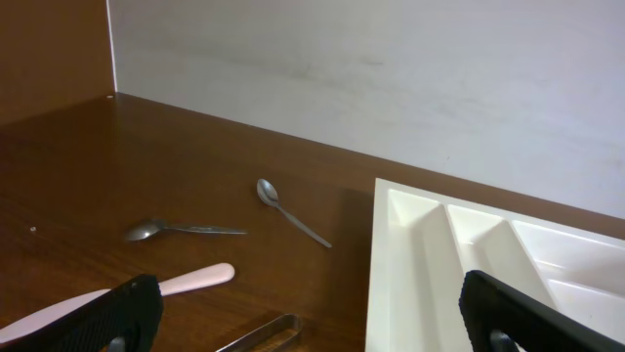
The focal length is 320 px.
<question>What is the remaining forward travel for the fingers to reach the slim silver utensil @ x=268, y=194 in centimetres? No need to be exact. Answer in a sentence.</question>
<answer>The forward distance from the fingertips along the gripper's axis to the slim silver utensil @ x=268, y=194 is 31 cm.</answer>
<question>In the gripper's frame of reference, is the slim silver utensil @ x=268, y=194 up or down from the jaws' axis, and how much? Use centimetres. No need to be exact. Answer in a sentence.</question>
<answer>The TCP, moving up or down in the gripper frame to center on the slim silver utensil @ x=268, y=194, needs to go 14 cm down.</answer>
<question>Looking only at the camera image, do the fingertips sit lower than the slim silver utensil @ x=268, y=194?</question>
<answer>Yes.</answer>
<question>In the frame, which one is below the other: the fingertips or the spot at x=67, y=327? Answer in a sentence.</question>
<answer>The spot at x=67, y=327 appears below the fingertips in the frame.</answer>
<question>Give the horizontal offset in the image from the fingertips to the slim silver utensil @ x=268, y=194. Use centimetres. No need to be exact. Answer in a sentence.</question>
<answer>I need to move sideways to line up with the slim silver utensil @ x=268, y=194, and the move is 6 cm to the left.</answer>
